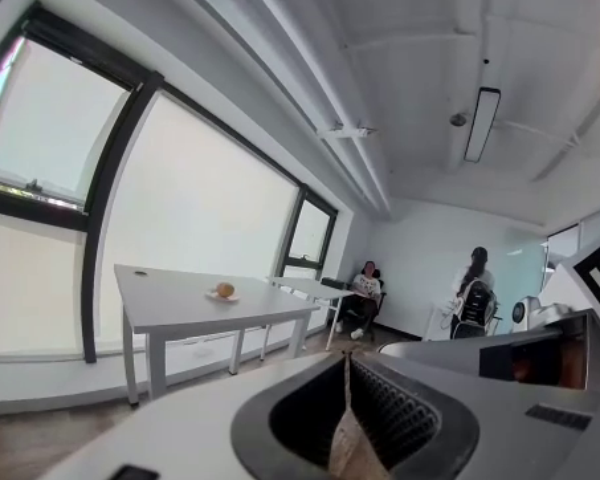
[request] Pick the farther one: the white table at column 168, row 301 or point column 209, row 360.
[reply] Point column 209, row 360
[request] How far from the camera would you say point column 399, row 174 is in m? Round it.
[reply] 3.3 m
[request] Which is more close to camera, the plate at column 231, row 299 or point column 390, row 158?
[reply] The plate at column 231, row 299
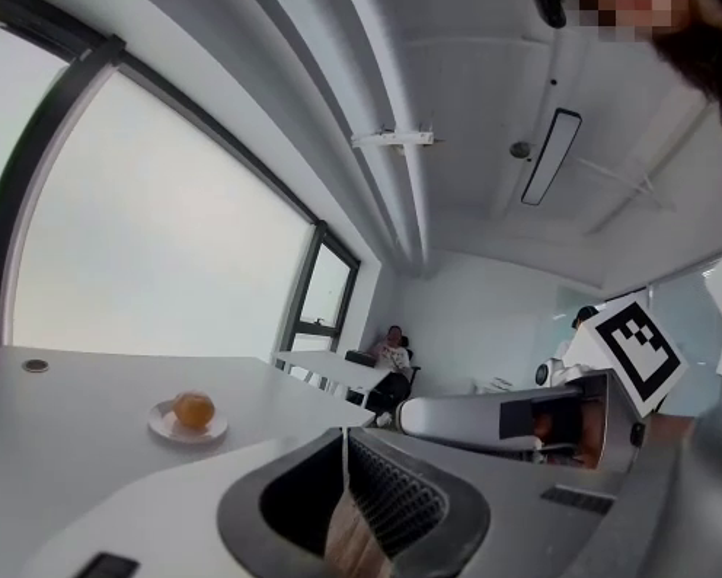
[request] Pick the farther one: point column 201, row 188 or the food at column 194, row 409.
[reply] Point column 201, row 188
[request] How far from the camera would you say point column 277, row 147 is in m? Round it.
[reply] 0.9 m
[request] Which is more close to camera, point column 473, row 208 or point column 332, row 264?
[reply] Point column 332, row 264
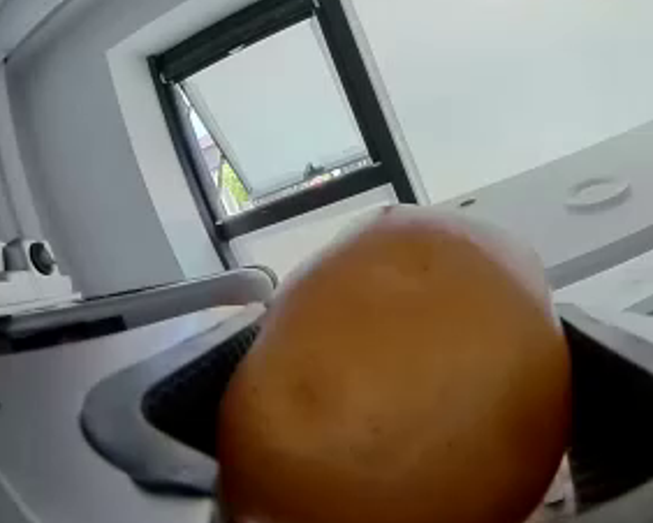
[request] Pick the farther one: point column 399, row 190 or point column 207, row 135.
[reply] Point column 207, row 135
[request] How far from the camera would you say point column 499, row 153 is in m? Round it.
[reply] 1.3 m
[request] Which is more close to camera, point column 587, row 68 or point column 596, row 177?
[reply] Point column 596, row 177
